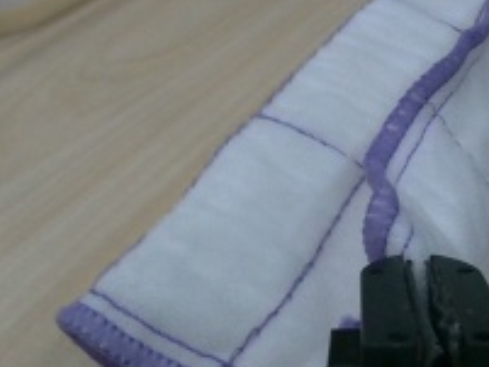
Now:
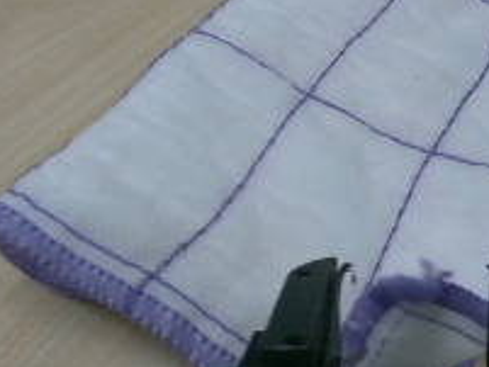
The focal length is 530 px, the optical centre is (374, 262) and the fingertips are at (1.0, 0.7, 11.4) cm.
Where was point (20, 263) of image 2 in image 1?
[101, 355]
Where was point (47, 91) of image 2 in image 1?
[120, 167]
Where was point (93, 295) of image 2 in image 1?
out of view
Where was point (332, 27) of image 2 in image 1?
[387, 106]
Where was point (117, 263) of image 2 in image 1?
[194, 356]
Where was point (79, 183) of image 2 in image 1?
[154, 277]
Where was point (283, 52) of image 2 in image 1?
[343, 130]
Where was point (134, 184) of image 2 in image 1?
[206, 273]
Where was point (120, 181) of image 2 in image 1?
[192, 270]
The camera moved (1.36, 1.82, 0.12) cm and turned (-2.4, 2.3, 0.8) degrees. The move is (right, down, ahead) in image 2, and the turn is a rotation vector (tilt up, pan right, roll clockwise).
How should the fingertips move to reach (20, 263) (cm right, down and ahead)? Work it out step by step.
Same point in image 1: (101, 355)
Lens distortion: small
With the camera's turn undone = (101, 355) rotated by (2.4, -2.3, -0.8) degrees = (77, 338)
Parallax in y = 338 − 263 = 75 px
Pixels from centre = 338 − 262 = 76 px
Depth = (focal length × move down − pixels from centre × move ahead) / parallax = (530 × 1.82 − 76 × 0.12) / 75 = (964.6 − 9.12) / 75 = 955.48 / 75 = 12.7 cm
Right of the camera = (x − centre x) × depth / focal length = (20 − 374) × 12.7 / 530 = -8.5 cm
Down from the camera = (y − centre y) × depth / focal length = (263 − 262) × 12.7 / 530 = 0.0 cm
Offset = (right, down, depth) − fingertips = (-8.5, 0.0, 12.7) − (1.0, 0.7, 11.4) = (-9.5, -0.7, 1.3) cm
Would closing now pinch that exact spot? no
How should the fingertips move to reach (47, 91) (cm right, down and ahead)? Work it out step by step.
Same point in image 1: (120, 167)
Lens distortion: small
With the camera's turn undone = (120, 167) rotated by (2.4, -2.3, -0.8) degrees = (90, 146)
Parallax in y = 146 − 91 = 55 px
Pixels from centre = 146 − 262 = -116 px
Depth = (focal length × move down − pixels from centre × move ahead) / parallax = (530 × 1.82 − (-116) × 0.12) / 55 = (964.6 − (-13.92)) / 55 = 978.52 / 55 = 17.8 cm
Right of the camera = (x − centre x) × depth / focal length = (47 − 374) × 17.8 / 530 = -11.0 cm
Down from the camera = (y − centre y) × depth / focal length = (91 − 262) × 17.8 / 530 = -5.7 cm
Offset = (right, down, depth) − fingertips = (-11.0, -5.7, 17.8) − (1.0, 0.7, 11.4) = (-12.0, -6.4, 6.4) cm
Would closing now pinch that exact spot? no
